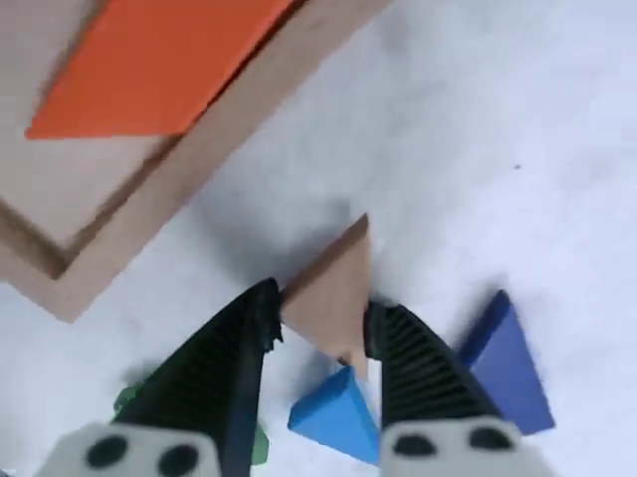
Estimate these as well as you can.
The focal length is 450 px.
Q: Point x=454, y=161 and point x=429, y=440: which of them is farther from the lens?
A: Point x=454, y=161
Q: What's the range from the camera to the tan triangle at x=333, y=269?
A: 104 millimeters
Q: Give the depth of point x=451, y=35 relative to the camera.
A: 92 millimeters
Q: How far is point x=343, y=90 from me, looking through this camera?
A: 97 millimeters
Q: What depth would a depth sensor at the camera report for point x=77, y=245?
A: 111 millimeters
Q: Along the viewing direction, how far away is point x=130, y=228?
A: 103 millimeters
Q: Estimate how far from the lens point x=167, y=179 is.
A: 97 millimeters
